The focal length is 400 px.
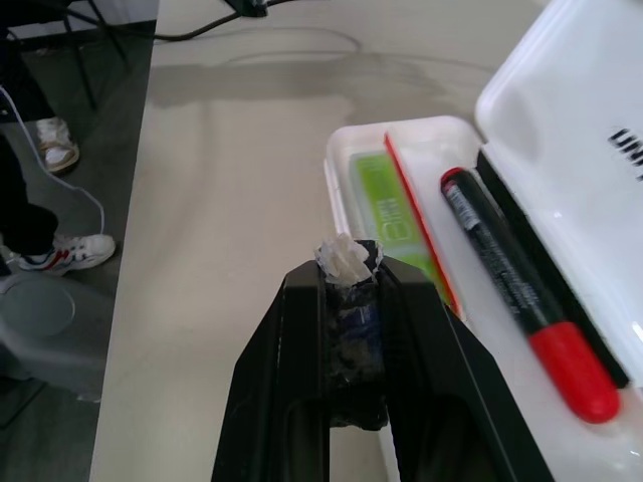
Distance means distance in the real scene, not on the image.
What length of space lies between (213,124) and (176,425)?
20.0 centimetres

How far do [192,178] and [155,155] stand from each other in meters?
0.039

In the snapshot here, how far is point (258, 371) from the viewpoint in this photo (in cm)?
6.4

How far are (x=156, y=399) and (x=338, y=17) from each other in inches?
13.92

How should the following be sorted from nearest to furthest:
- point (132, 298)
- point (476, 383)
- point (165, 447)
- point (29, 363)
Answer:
point (476, 383) → point (165, 447) → point (132, 298) → point (29, 363)

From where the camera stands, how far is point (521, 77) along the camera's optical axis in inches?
8.51

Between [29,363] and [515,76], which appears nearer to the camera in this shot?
[515,76]

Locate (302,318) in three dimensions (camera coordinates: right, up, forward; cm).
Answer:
(-0.2, -1.3, 6.8)

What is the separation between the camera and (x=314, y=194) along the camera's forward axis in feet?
0.766

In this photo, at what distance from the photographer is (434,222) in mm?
212

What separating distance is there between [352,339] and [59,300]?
399 millimetres

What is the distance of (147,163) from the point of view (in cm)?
26.1

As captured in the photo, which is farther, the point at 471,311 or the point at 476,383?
the point at 471,311

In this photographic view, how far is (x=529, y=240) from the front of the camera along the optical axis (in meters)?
0.186

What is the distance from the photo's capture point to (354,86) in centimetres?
29.7

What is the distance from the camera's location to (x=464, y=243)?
0.660 feet

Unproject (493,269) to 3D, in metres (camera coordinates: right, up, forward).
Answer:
(0.081, -0.013, 0.180)

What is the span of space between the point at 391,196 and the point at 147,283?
13.5cm

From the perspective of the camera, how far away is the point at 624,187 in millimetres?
162

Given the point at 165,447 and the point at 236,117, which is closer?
the point at 165,447

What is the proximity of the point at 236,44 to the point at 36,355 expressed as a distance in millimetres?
331

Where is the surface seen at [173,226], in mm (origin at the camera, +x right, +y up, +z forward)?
(-81, 8, 224)

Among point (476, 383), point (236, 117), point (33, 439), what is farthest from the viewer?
point (33, 439)
